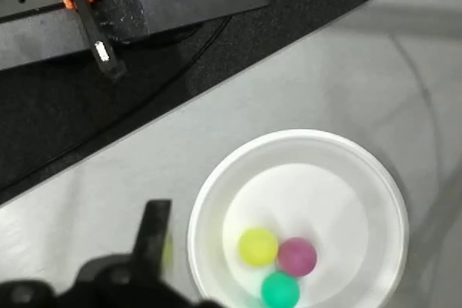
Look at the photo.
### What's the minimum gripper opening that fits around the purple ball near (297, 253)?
The estimated width of the purple ball near (297, 253) is 1.5 in.

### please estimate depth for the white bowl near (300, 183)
In camera coordinates, the white bowl near (300, 183) has a depth of 22.8 in.

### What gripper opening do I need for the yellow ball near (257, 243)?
Side to side, the width of the yellow ball near (257, 243) is about 1.5 in.

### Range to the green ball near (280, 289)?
In this image, the depth of the green ball near (280, 289) is roughly 21.9 in.

